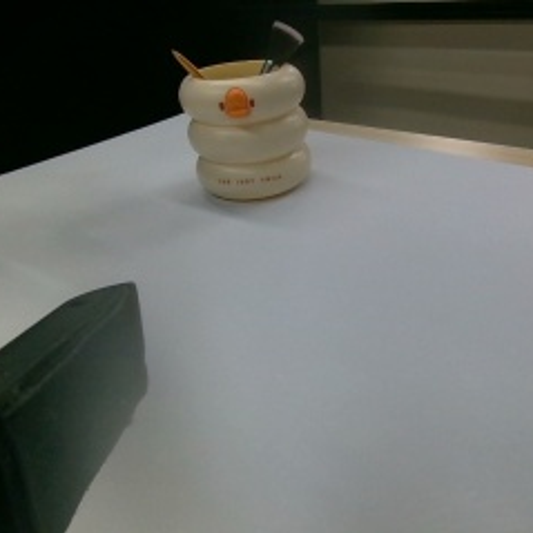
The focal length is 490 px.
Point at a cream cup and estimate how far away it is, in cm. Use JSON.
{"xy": [250, 117], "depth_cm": 36.8}
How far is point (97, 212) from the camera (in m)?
0.419
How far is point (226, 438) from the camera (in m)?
0.207
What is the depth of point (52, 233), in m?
0.392
